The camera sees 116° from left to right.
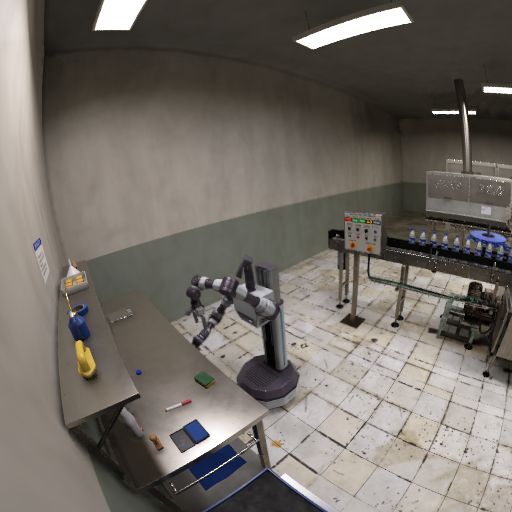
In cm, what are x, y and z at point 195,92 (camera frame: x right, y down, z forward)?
(-83.6, -225.9, 293.5)

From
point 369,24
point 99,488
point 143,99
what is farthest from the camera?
point 143,99

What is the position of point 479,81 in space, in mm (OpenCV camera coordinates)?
(4572, -3569, 2824)

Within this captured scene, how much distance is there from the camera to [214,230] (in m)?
3.602

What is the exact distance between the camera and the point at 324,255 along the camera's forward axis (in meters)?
5.270

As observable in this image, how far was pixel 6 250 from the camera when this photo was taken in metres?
0.494

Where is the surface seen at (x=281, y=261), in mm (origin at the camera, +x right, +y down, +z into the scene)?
(471, 102, 4666)

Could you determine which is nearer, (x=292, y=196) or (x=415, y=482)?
(x=415, y=482)

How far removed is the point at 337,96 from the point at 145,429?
21.919 ft

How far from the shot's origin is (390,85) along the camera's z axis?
4325 mm

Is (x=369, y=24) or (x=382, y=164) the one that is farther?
(x=382, y=164)

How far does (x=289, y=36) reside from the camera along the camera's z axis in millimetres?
2533

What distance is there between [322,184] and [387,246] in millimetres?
2856

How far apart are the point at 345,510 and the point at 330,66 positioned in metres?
5.765

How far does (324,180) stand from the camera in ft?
16.871

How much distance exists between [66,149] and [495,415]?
4.906 meters

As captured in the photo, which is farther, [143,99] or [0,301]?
[143,99]

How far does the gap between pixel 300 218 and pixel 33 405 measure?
15.747ft

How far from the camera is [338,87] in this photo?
4822 millimetres

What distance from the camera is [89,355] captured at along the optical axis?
0.654m

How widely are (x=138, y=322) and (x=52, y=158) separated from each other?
81.33 inches

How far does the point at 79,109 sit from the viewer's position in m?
2.044

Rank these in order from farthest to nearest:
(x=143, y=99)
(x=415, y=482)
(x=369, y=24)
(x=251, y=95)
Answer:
(x=251, y=95), (x=143, y=99), (x=369, y=24), (x=415, y=482)
